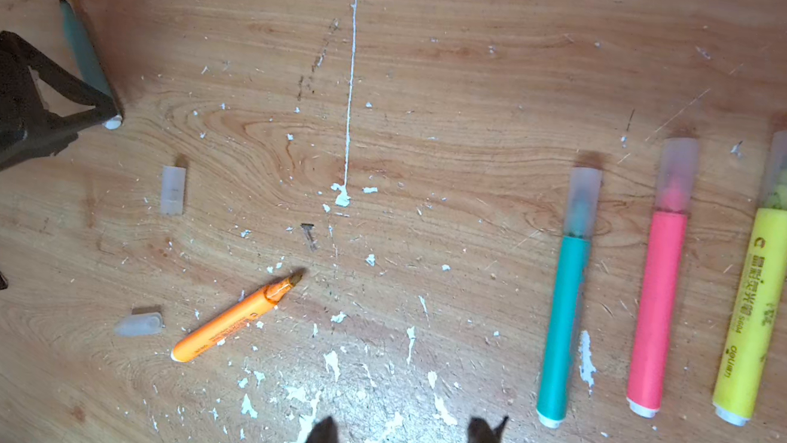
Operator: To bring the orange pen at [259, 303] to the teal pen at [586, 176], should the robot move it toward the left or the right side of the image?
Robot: Right.
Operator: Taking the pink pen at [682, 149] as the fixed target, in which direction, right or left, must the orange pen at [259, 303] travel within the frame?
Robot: Right.
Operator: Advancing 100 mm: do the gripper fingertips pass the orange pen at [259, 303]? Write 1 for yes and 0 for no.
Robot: 0
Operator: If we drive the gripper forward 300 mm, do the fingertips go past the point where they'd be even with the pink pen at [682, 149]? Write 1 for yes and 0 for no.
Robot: 1
